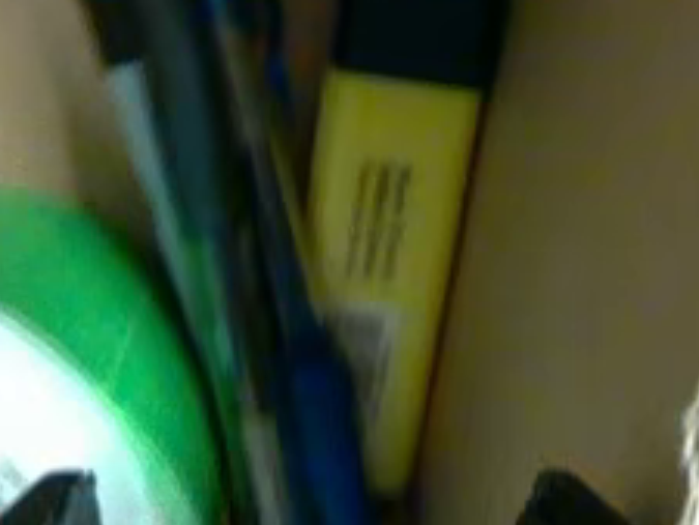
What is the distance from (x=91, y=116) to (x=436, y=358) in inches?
2.92

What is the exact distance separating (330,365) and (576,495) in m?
0.090

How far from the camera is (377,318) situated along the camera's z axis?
0.179m

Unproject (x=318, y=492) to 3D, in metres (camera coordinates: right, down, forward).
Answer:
(-0.005, 0.039, 0.178)

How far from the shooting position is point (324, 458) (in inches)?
6.95

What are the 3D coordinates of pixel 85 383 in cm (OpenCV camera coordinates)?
(-3.5, 1.6, 13.4)

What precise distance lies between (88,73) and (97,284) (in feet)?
0.123

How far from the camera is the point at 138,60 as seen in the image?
16.2 cm

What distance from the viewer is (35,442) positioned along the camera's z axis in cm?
12.4

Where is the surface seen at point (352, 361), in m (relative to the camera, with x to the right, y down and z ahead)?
(0.000, 0.017, 0.180)

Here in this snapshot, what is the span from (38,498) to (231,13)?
0.096 metres

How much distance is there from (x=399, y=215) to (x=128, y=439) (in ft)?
0.199

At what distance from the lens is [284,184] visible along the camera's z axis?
0.556 feet

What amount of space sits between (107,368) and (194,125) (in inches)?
1.70

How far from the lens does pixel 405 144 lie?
6.58 inches

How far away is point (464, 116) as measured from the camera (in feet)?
0.545

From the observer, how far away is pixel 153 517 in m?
0.136

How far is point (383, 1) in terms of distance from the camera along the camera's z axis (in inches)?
6.29
